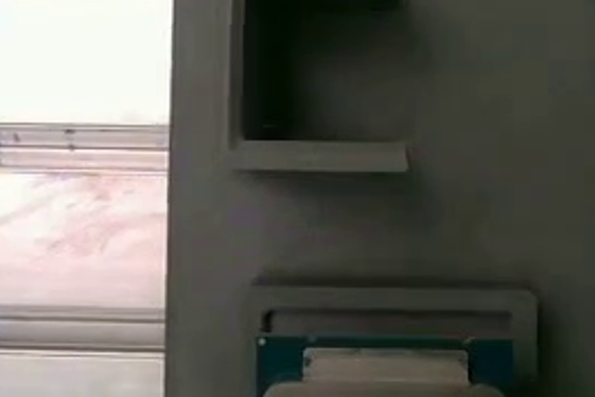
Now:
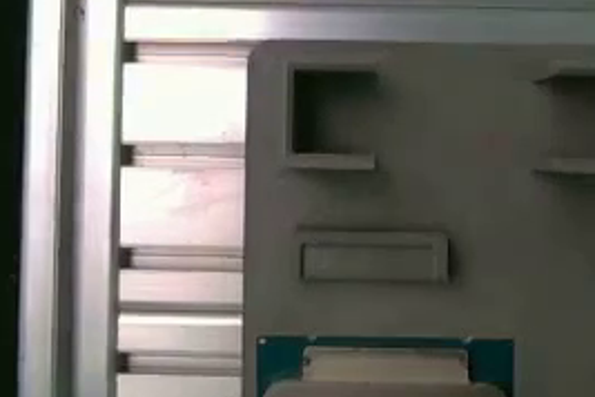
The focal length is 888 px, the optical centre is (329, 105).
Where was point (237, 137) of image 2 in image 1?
[157, 114]
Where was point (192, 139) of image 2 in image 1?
[83, 120]
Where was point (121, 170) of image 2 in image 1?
out of view
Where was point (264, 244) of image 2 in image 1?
[198, 304]
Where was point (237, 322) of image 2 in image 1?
out of view
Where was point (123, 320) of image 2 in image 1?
out of view
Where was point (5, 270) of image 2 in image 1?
out of view
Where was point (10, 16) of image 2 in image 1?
out of view
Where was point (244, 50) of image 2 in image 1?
out of view
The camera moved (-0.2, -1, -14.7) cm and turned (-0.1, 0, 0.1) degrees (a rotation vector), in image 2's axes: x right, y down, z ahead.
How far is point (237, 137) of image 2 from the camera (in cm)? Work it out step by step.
Match in image 1: (157, 114)
Lens distortion: small
Corrected for the turn = (157, 114) rotated by (0.1, 0, -0.1) degrees = (157, 113)
Shift in x = 157 - 237 = -80 px
Pixels from centre = 157 - 329 = -172 px
Depth = (focal length × move right - pixels from centre × move ahead) / shift = (888 × (-0.2) - (-172) × (-14.7)) / (-80) = (-177.6 - 2528.4) / (-80) = -2706 / (-80) = 33.8 cm
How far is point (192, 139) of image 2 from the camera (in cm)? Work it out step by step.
Match in image 1: (83, 120)
Lens distortion: small
Corrected for the turn = (83, 120) rotated by (0.1, 0, -0.1) degrees = (83, 119)
Shift in x = 83 - 192 = -109 px
Pixels from centre = 83 - 329 = -246 px
Depth = (focal length × move right - pixels from centre × move ahead) / shift = (888 × (-0.2) - (-246) × (-14.7)) / (-109) = (-177.6 - 3616.2) / (-109) = -3793.8 / (-109) = 34.8 cm
